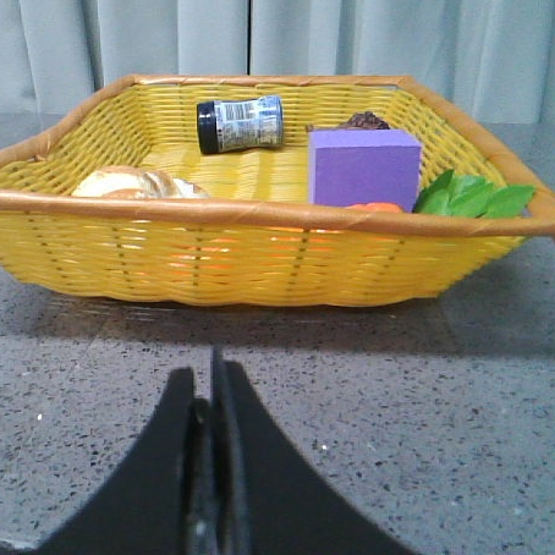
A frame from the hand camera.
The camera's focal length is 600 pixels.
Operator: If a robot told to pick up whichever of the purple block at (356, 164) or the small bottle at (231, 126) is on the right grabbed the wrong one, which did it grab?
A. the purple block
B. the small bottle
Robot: B
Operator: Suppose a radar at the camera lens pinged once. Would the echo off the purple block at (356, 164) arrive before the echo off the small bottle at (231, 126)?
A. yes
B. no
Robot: A
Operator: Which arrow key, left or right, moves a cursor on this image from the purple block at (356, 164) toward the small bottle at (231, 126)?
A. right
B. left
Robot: B
